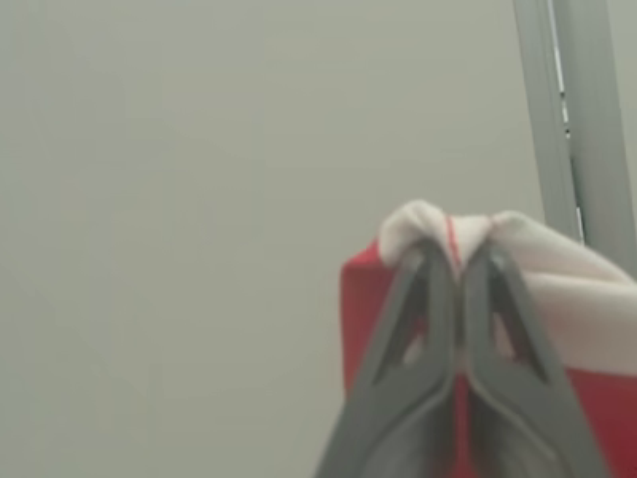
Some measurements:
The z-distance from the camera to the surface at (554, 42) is 495 mm.
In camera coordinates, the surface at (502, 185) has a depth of 499 mm.
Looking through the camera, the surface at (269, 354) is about 474 mm away.
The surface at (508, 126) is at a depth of 494 mm.
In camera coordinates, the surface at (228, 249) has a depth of 465 mm.
